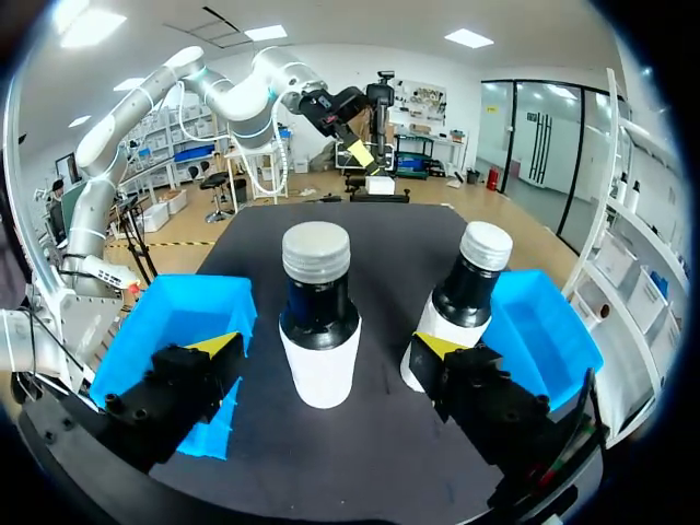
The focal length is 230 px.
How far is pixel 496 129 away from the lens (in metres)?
3.329

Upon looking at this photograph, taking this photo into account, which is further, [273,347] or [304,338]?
[273,347]

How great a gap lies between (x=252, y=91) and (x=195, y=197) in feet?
10.992

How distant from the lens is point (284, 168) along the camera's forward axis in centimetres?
46.4

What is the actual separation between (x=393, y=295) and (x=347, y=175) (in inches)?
124.02

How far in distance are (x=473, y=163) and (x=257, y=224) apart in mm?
5269

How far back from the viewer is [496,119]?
3.227m

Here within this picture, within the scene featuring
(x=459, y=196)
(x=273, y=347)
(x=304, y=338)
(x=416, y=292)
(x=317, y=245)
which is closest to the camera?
(x=317, y=245)

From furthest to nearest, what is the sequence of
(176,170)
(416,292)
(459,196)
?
(176,170) → (459,196) → (416,292)

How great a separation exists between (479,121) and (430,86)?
1363 mm

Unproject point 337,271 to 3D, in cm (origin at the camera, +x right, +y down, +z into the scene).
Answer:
(0.0, 0.9, 12.7)

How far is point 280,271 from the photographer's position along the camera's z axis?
0.418 m

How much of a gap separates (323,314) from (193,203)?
341.7cm

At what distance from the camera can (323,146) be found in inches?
151.64

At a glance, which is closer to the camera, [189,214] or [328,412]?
[328,412]

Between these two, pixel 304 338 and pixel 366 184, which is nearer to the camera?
pixel 304 338

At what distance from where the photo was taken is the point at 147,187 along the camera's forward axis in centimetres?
345.2

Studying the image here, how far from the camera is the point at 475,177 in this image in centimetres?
371.1

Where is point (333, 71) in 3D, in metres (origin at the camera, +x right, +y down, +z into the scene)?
(-0.077, -3.323, 3.197)

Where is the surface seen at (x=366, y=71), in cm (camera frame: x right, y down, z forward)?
(54.1, -336.7, 321.2)

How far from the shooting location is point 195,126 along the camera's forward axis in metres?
3.117

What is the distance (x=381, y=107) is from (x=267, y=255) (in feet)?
7.547

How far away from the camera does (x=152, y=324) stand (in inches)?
9.68
